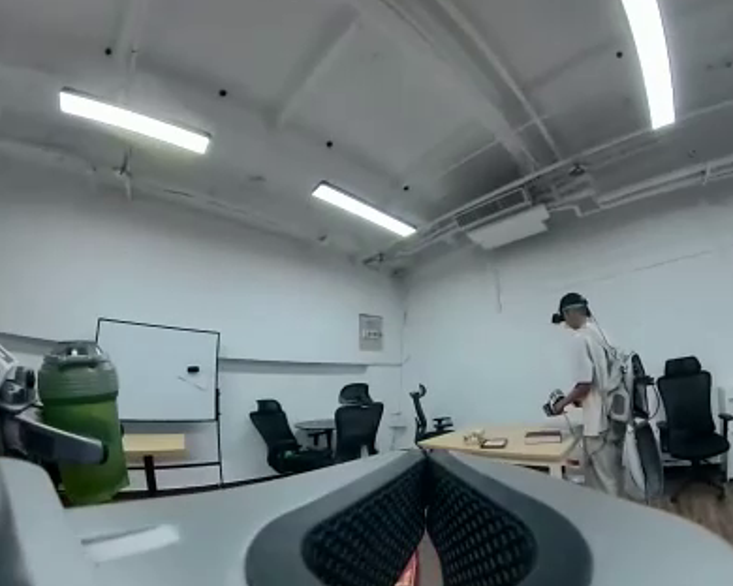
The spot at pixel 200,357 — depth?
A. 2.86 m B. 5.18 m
A. 2.86 m
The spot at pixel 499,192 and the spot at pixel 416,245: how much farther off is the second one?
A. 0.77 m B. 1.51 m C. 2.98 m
B. 1.51 m
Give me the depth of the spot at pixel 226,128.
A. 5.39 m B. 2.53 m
B. 2.53 m
